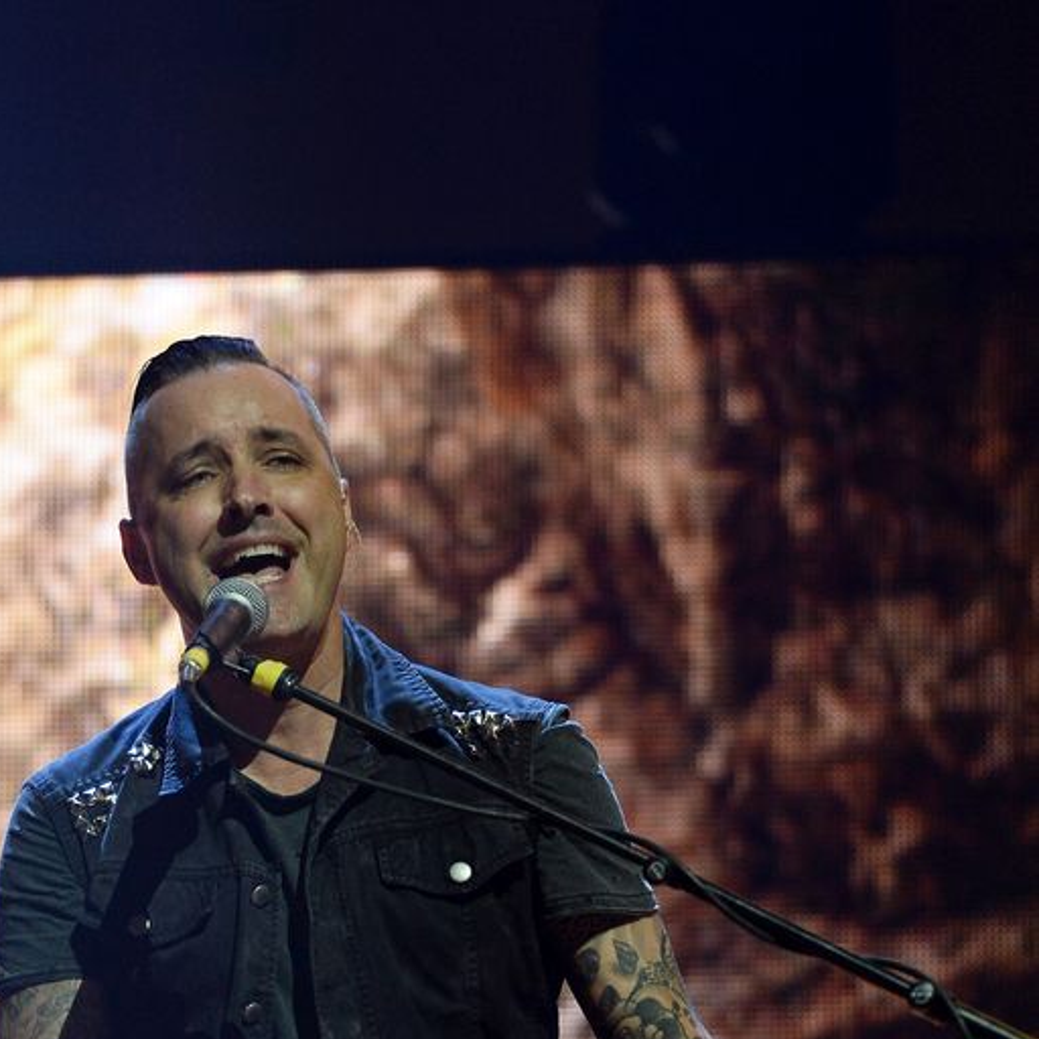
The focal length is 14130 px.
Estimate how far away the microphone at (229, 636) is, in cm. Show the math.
Edge pixels: (244, 576), (197, 683)
Physical size parallel to the image plane: about 7.0 cm
Size in pixels = sqrt((244 - 197)^2 + (683 - 576)^2) = 117 px
Depth = focal length * physical size / size in pixels = 14130 * 7.0 / 117 = 845.4 cm
